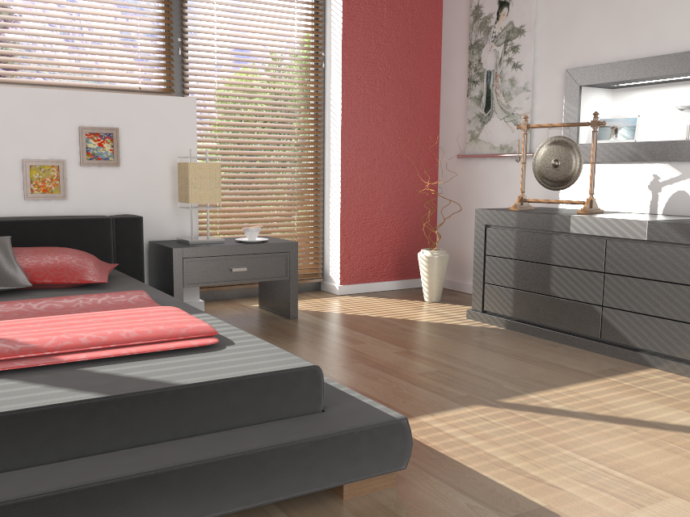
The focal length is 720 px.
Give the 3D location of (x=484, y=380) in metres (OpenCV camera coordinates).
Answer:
(0.54, 0.48, 2.79)

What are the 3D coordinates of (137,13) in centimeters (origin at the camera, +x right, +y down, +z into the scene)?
(-116, -137, 398)

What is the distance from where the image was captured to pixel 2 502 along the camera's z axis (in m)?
1.32

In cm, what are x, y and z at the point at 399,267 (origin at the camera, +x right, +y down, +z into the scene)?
(37, 6, 493)

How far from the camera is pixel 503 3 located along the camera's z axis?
439cm

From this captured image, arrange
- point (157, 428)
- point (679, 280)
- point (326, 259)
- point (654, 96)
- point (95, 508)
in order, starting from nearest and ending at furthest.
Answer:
point (95, 508) < point (157, 428) < point (679, 280) < point (654, 96) < point (326, 259)

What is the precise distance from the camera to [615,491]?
1839 mm

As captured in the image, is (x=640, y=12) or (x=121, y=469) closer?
(x=121, y=469)

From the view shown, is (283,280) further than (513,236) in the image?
Yes

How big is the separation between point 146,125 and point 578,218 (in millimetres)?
2251

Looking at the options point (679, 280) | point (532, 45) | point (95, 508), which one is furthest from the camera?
point (532, 45)

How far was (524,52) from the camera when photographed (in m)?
4.26

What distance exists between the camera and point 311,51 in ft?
15.3

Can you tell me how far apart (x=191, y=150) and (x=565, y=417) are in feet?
7.59

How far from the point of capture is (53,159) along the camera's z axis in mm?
3580

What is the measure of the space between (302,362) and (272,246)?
198cm

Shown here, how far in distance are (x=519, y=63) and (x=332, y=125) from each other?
121 centimetres

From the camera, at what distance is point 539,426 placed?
90.4 inches

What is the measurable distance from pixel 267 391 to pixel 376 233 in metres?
3.11

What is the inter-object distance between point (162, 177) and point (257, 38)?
3.70 ft

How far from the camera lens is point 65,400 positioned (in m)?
1.53

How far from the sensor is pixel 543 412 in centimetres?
244
